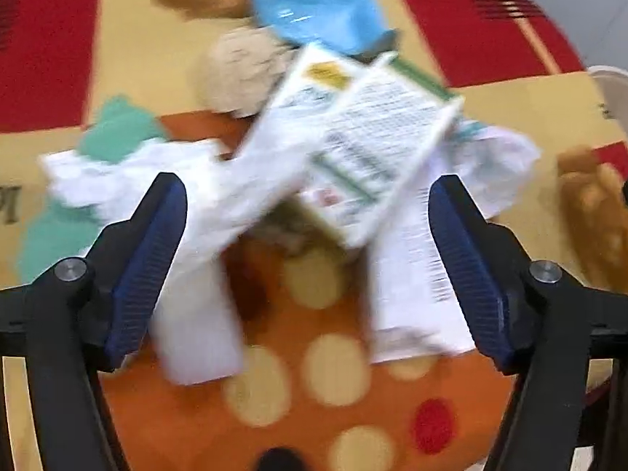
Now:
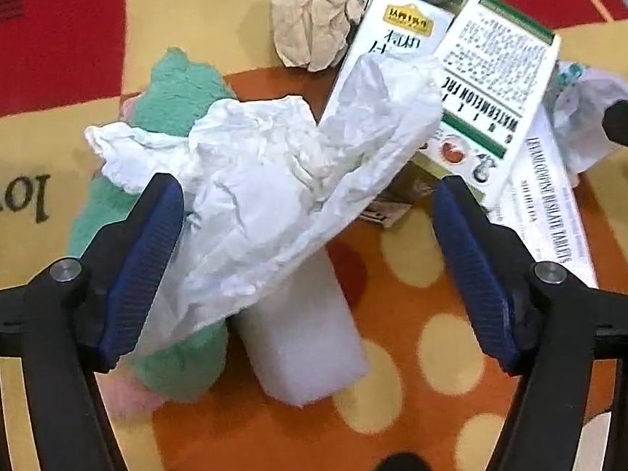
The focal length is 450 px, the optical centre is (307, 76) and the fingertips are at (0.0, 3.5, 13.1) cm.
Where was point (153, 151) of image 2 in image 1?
[93, 175]
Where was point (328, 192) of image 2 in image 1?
[213, 222]
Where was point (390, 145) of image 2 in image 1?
[259, 190]
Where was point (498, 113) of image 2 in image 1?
[380, 165]
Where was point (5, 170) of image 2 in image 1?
out of view
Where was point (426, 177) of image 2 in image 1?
[302, 216]
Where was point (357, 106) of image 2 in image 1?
[252, 153]
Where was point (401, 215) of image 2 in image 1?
[299, 245]
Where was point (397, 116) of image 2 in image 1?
[271, 166]
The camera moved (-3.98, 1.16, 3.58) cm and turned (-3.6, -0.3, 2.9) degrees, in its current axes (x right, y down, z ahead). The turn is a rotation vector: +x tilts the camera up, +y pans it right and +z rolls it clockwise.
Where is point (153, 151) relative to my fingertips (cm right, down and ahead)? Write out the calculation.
In image 1: (93, 175)
Lens distortion: too large to triangulate
Estimated depth ≈ 14.0 cm
Right of the camera ≈ -5.0 cm
Down from the camera ≈ 2.5 cm
From the fingertips = (right, down, depth) - fingertips = (-5.0, 2.5, 14.0) - (0.0, 3.5, 13.1) = (-5.0, -1.0, 0.9) cm
Between the fingers? maybe
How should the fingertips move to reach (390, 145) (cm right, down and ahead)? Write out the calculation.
In image 1: (259, 190)
Lens distortion: small
Without the rotation = (259, 190) rotated by (3.6, 0.3, -2.9) degrees = (267, 162)
Parallax in x = 267 - 390 = -123 px
Pixels from centre = 267 - 307 = -40 px
Depth = (focal length · move right - pixels from centre · move ahead) / parallax = (450 · (-3.98) - (-40) · 3.58) / (-123) = (-1791 - (-143.2)) / (-123) = -1647.8 / (-123) = 13.4 cm
Right of the camera = (x - centre x) · depth / focal length = (390 - 307) · 13.4 / 450 = 2.5 cm
Down from the camera = (y - centre y) · depth / focal length = (145 - 76) · 13.4 / 450 = 2.1 cm
From the fingertips = (right, down, depth) - fingertips = (2.5, 2.1, 13.4) - (0.0, 3.5, 13.1) = (2.5, -1.4, 0.3) cm
Between the fingers? maybe
